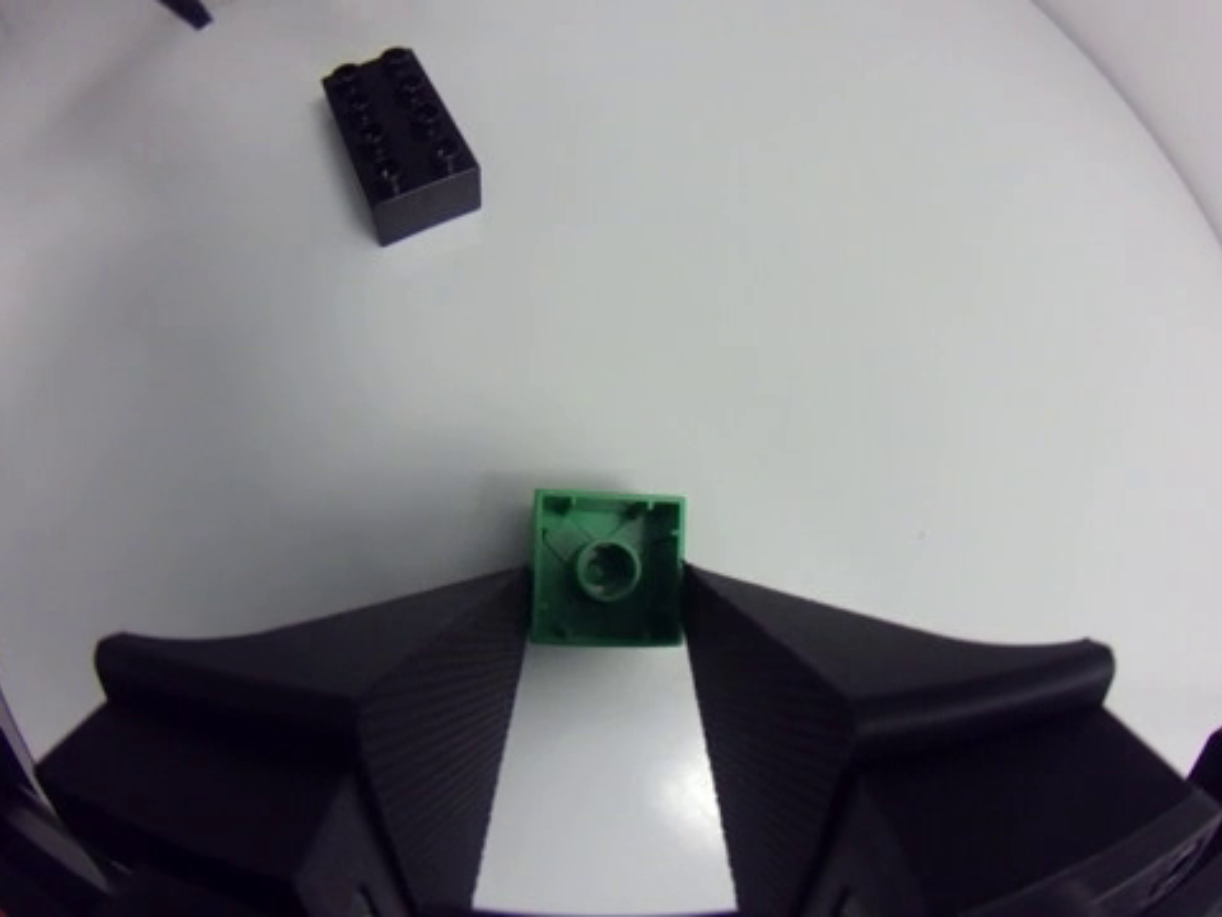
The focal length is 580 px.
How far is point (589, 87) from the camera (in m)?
0.177
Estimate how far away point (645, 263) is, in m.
0.160
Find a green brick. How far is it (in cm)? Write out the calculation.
Position in the image: (604, 533)
Edge pixels: (605, 645), (609, 495)
Apparent size = √((609 − 605)² + (645 − 495)²) = 150 px
True size ≈ 3.1 cm
Depth = focal length × true size / apparent size = 580 × 3.1 / 150 = 12.0 cm
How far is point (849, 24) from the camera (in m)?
0.229
